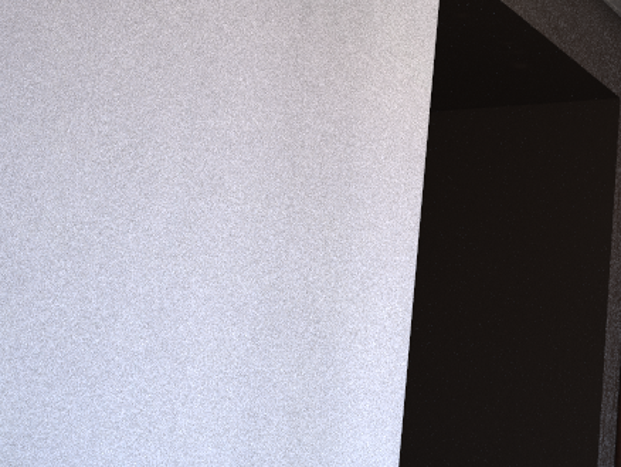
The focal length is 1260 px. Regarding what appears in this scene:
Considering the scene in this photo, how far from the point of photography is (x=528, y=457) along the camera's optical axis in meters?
4.84

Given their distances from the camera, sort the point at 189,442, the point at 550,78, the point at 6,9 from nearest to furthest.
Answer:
1. the point at 6,9
2. the point at 189,442
3. the point at 550,78

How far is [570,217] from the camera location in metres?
4.94

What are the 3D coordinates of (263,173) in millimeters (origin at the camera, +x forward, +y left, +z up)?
(2931, 111, 139)

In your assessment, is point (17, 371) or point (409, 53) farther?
point (409, 53)

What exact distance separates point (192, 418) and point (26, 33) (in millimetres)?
901

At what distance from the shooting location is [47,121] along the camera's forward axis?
235 centimetres

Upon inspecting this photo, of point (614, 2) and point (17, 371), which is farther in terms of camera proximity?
point (614, 2)

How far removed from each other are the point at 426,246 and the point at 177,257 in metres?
2.71

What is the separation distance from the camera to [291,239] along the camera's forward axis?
9.92ft

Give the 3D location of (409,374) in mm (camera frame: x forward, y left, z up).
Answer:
(5198, -407, -580)

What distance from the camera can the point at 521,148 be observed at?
5.12m

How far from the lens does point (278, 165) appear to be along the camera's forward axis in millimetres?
2983

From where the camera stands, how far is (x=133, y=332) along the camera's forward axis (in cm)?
255

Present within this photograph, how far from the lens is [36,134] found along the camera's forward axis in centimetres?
233

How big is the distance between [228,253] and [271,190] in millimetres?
221

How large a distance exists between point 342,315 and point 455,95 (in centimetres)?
211

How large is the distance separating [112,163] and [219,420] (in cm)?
65

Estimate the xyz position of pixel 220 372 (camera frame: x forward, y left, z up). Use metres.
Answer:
(2.79, 0.20, -0.31)

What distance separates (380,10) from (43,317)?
1464mm

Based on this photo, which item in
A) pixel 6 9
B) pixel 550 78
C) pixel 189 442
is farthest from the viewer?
pixel 550 78

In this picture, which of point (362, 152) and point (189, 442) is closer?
point (189, 442)

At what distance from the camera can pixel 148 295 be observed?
8.49 ft
